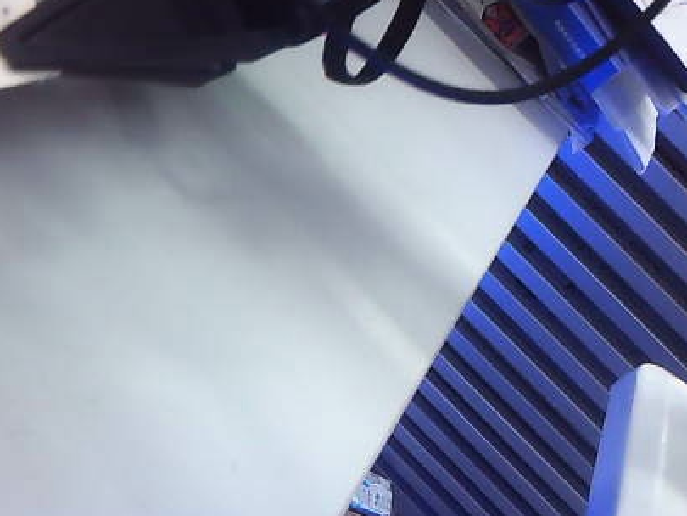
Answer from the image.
What's the camera's distance to the spot at (504,36) in centimeters? Tell me briefly.
Answer: The depth is 61.2cm.
Along the viewing direction, how far away is the spot at (413,342) in centimeters? Tell me briefly.
Answer: It's 34.0cm away.
What's the additional depth of the spot at (518,187) compared with the spot at (27,190) in centimeters? Tell me briefly.
Answer: I'd say 24.4cm.
